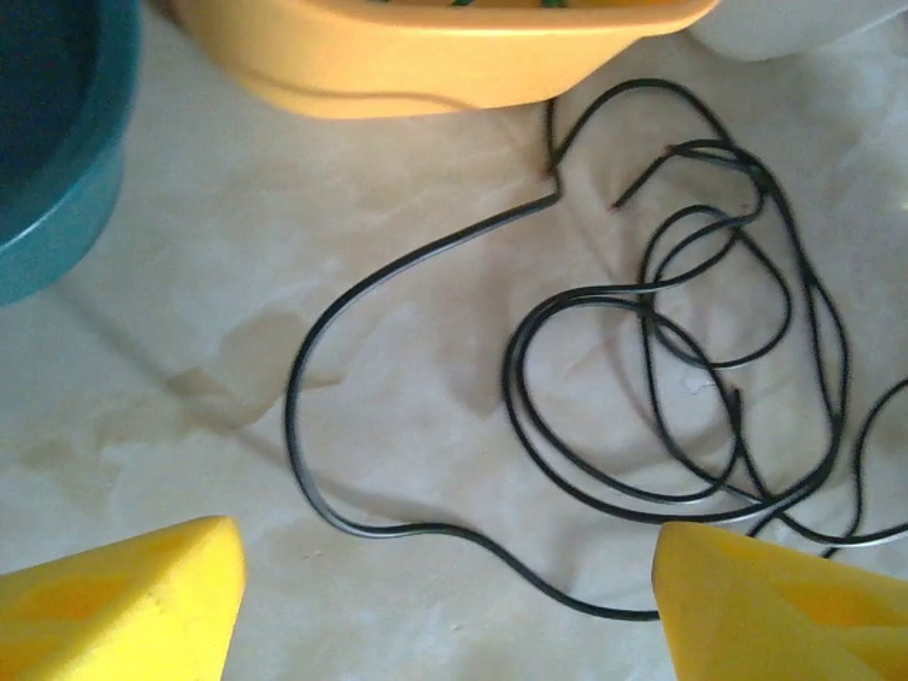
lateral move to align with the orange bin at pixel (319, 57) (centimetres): 3 left
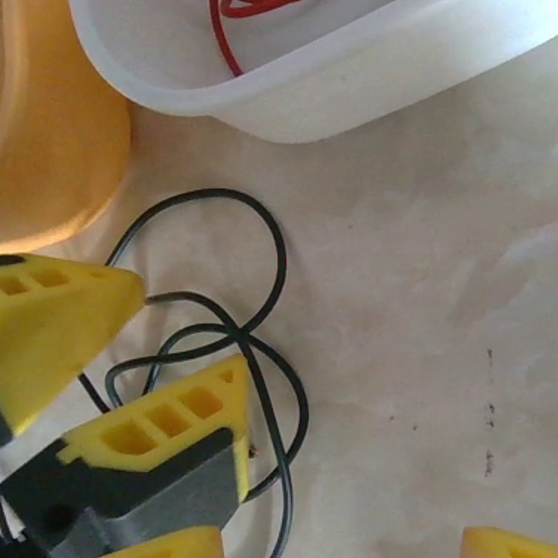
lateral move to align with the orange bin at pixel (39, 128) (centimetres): 9 left
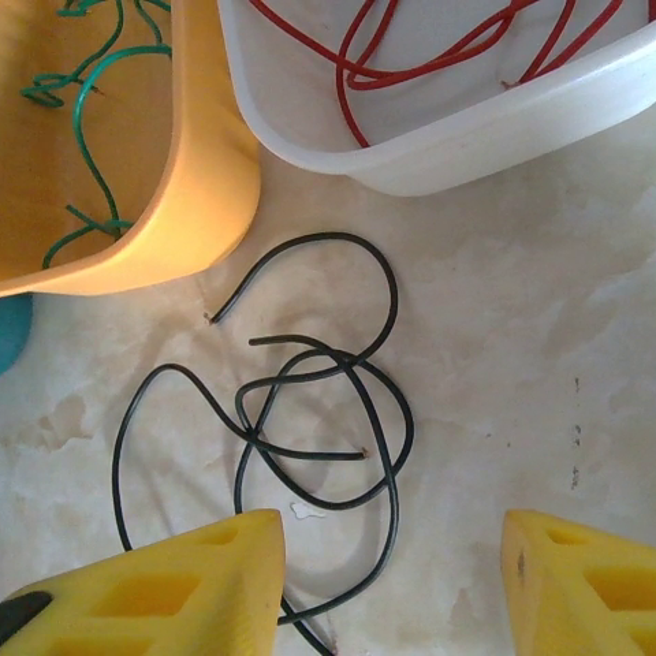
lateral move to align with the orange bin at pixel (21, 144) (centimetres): 20 left
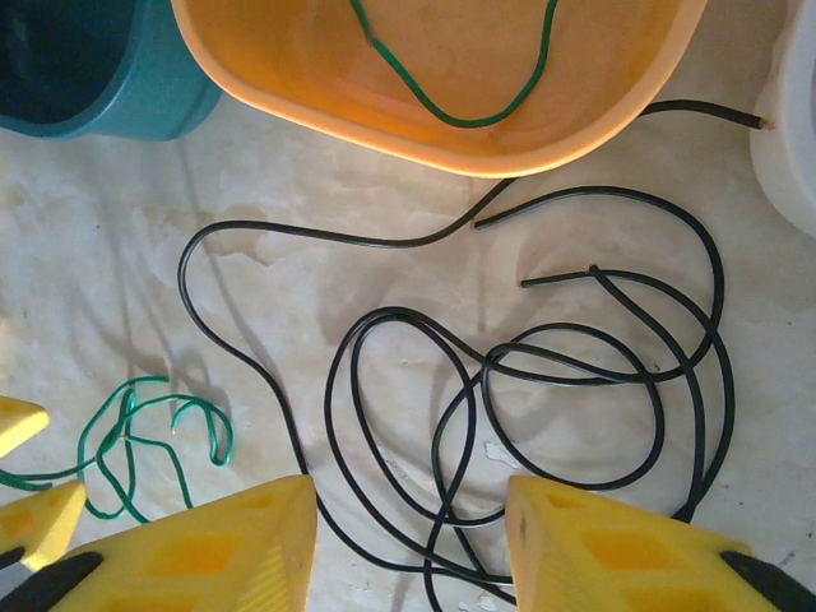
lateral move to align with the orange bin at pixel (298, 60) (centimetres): 5 left
